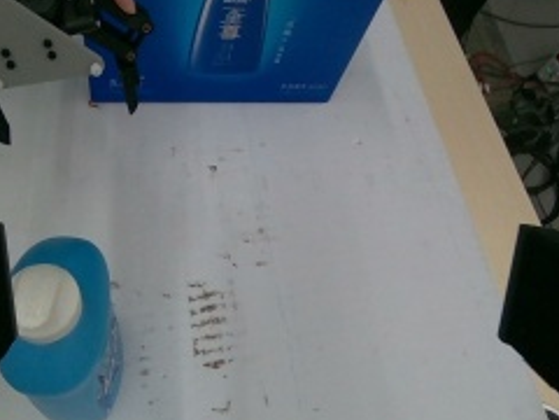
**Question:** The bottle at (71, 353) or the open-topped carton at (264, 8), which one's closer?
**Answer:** The bottle.

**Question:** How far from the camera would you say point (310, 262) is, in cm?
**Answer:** I'd say 45.5 centimetres.

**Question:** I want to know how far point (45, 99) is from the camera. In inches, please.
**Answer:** Its depth is about 18.4 inches.

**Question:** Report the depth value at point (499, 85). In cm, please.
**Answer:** Approximately 160.9 centimetres.

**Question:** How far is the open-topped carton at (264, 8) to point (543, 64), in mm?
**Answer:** Looks like 1552 millimetres.

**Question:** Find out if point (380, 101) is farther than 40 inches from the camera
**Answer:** No

